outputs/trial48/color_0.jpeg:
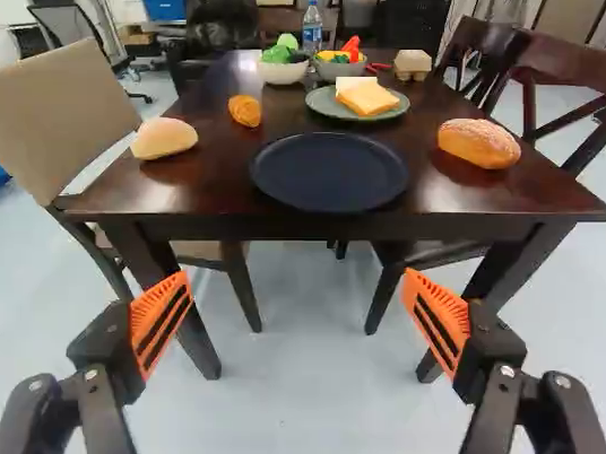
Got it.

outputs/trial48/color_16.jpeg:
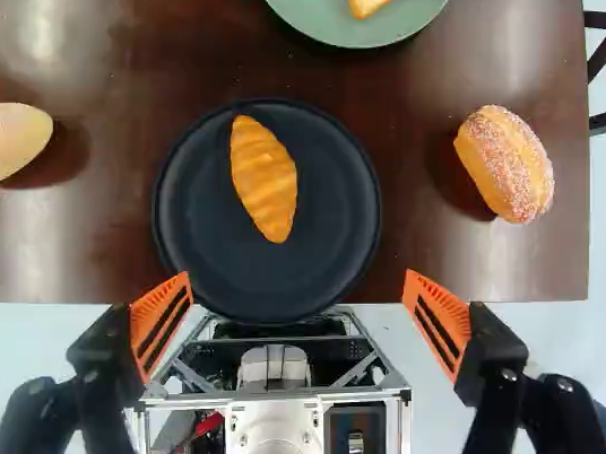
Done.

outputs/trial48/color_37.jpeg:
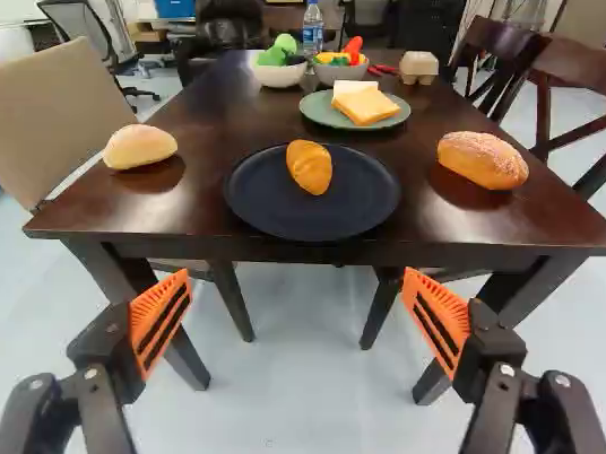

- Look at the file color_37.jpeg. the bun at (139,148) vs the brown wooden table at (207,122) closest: The bun
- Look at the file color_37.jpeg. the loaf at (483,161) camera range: 39.4 cm
